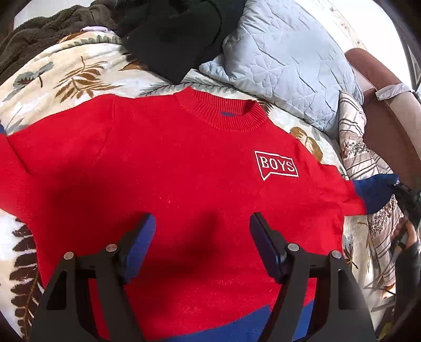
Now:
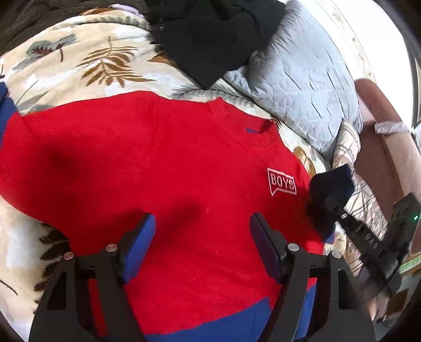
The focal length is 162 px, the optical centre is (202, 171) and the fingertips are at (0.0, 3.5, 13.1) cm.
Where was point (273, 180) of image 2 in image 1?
[264, 163]
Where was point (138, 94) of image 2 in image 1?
[99, 98]
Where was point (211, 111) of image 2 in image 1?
[178, 101]
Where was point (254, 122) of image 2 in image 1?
[234, 105]
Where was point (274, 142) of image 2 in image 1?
[261, 122]
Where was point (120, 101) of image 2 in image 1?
[82, 108]
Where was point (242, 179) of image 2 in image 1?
[227, 165]
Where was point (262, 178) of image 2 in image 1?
[250, 162]
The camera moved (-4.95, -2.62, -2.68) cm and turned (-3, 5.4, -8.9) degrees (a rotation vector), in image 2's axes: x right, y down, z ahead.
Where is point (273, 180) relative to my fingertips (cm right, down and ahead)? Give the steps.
In image 1: (264, 163)
Lens distortion: too large to triangulate
Estimated depth ~ 25.2 cm
Right of the camera ~ 11.9 cm
Down from the camera ~ 1.4 cm
From the fingertips = (right, down, depth) - fingertips = (11.9, 1.4, 25.2) - (0.0, 3.5, 13.1) = (11.9, -2.1, 12.1) cm
Between the fingers? no
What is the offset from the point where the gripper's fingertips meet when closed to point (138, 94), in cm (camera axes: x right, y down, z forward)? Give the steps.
In image 1: (99, 98)
Lens distortion: too large to triangulate
Estimated depth ~ 16.5 cm
Right of the camera ~ -7.5 cm
Down from the camera ~ -9.1 cm
From the fingertips = (right, down, depth) - fingertips = (-7.5, -9.1, 16.5) - (0.0, 3.5, 13.1) = (-7.5, -12.6, 3.4) cm
Between the fingers? no
